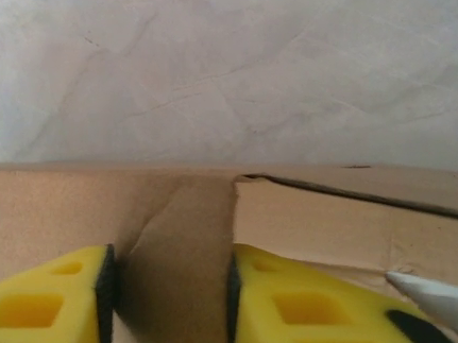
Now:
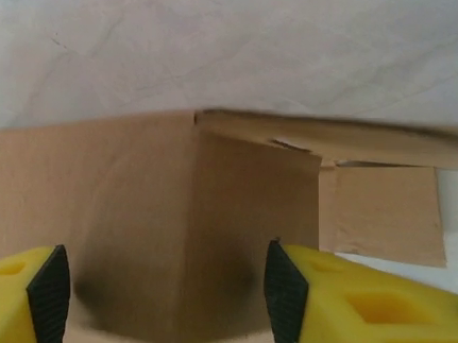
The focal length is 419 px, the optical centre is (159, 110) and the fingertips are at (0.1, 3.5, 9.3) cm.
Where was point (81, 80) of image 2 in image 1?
[115, 79]
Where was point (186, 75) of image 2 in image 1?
[226, 75]
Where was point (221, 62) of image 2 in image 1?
[264, 60]
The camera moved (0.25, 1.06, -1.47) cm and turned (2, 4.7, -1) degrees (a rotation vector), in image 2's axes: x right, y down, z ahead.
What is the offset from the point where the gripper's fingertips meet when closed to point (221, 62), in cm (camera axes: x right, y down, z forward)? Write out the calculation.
Match in image 1: (264, 60)
Lens distortion: small
With the camera's turn undone = (264, 60) rotated by (-2, -4.7, 1) degrees = (229, 77)
Parallax in y = 77 - 62 = 15 px
Pixels from centre = 77 - 110 = -33 px
Depth = (focal length * move down - pixels from centre * move ahead) / parallax = (419 * 1.06 - (-33) * (-1.47)) / 15 = (444.14 - 48.51) / 15 = 395.63 / 15 = 26.4 cm
Right of the camera = (x - centre x) * depth / focal length = (221 - 159) * 26.4 / 419 = 3.9 cm
Down from the camera = (y - centre y) * depth / focal length = (62 - 110) * 26.4 / 419 = -3.0 cm
From the fingertips = (right, down, depth) - fingertips = (3.9, -3.0, 26.4) - (0.1, 3.5, 9.3) = (3.8, -6.5, 17.1) cm
Between the fingers? no
